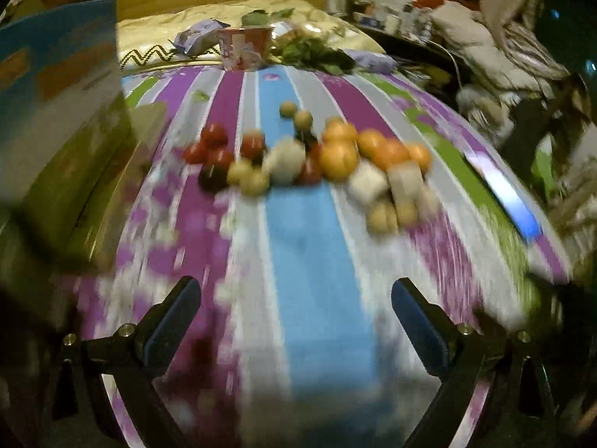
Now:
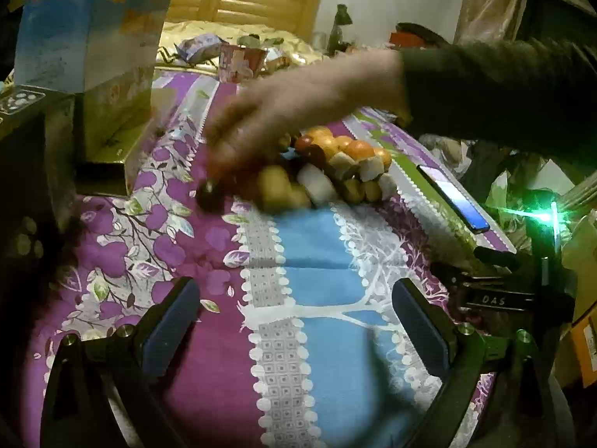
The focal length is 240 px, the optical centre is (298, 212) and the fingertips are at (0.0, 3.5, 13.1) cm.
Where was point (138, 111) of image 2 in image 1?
[117, 150]
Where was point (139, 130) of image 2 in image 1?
[112, 187]
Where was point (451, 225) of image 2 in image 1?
[501, 240]
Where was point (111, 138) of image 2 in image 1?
[83, 212]
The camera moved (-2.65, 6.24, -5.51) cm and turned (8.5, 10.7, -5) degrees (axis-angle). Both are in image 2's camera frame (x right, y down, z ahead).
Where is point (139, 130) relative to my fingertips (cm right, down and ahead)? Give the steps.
In image 1: (112, 187)
Lens distortion: too large to triangulate
Depth by eye: about 17.3 cm
Right of the camera: about -14.5 cm
Down from the camera: about -7.5 cm
From the fingertips = (right, down, depth) - fingertips = (-14.5, -7.5, 17.3) - (0.0, 3.5, 13.1) = (-14.5, -11.0, 4.2) cm
If I closed now, would that point be between the fingertips? no
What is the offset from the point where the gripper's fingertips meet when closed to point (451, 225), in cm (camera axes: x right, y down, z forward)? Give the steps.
In image 1: (501, 240)
Lens distortion: too large to triangulate
Depth by eye: about 27.2 cm
Right of the camera: about 20.4 cm
Down from the camera: about 1.7 cm
From the fingertips = (right, down, depth) - fingertips = (20.4, 1.7, 27.2) - (0.0, 3.5, 13.1) = (20.4, -1.8, 14.1) cm
If I closed now, would that point be between the fingertips? no
